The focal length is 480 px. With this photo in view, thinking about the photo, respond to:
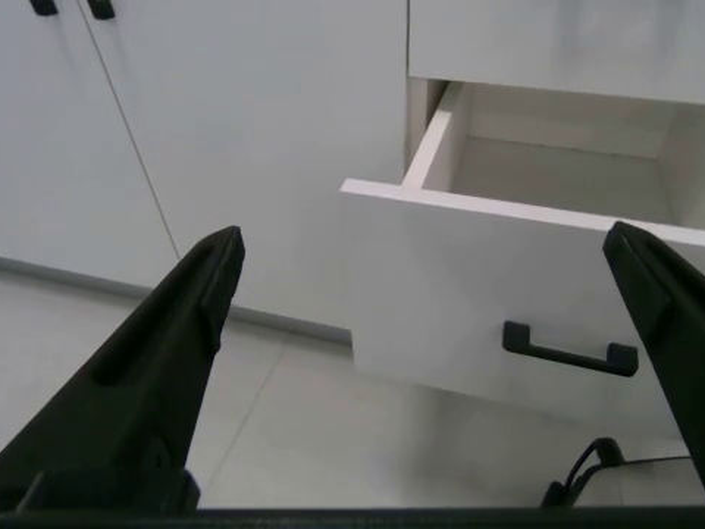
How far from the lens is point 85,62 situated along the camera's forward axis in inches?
25.28

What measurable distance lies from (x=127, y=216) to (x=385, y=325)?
56.9cm

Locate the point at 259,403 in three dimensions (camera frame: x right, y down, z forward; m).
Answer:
(-0.154, 0.233, 0.816)

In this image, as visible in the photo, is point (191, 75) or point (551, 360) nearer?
point (551, 360)

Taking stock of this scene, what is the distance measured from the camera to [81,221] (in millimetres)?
851

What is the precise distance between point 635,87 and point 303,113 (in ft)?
1.158

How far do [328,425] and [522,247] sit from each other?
0.561 metres

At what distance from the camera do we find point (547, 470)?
2.274 ft

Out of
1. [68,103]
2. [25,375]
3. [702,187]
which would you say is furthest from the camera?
[25,375]

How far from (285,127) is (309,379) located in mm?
441

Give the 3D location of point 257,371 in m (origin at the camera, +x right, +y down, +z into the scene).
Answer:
(-0.165, 0.189, 0.861)

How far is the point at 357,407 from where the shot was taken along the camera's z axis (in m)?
0.792

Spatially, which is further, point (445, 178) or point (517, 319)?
point (445, 178)

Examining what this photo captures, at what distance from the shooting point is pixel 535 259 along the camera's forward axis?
0.310m

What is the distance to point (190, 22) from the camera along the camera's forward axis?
556 millimetres

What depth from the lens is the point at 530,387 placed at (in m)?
0.404

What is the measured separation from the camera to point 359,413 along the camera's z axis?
2.578ft
